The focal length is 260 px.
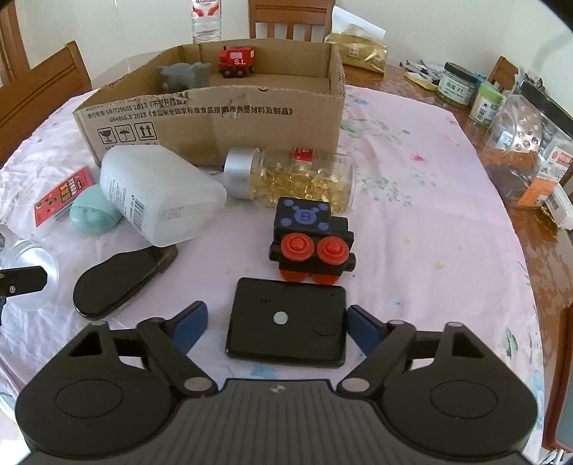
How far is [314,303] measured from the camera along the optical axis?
15.3 centimetres

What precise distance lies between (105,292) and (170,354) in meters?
0.114

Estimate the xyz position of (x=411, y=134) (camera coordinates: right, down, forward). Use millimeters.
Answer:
(167, -139, 281)

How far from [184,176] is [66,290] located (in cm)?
13.0

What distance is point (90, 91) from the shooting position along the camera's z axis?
1.261 feet

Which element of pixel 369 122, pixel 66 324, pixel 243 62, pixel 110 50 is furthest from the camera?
pixel 110 50

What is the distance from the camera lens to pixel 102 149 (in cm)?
21.4

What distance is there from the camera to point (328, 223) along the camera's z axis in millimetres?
163

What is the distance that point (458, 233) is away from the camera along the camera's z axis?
0.640 ft

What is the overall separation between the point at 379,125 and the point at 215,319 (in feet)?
0.939

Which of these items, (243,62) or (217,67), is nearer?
(243,62)

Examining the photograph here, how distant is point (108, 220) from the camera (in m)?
0.181

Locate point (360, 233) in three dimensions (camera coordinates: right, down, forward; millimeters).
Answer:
(61, -10, 192)

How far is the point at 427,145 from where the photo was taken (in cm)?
27.0

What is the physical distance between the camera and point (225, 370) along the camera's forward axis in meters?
0.137

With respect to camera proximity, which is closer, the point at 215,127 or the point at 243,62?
the point at 215,127

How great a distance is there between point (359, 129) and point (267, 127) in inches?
5.68

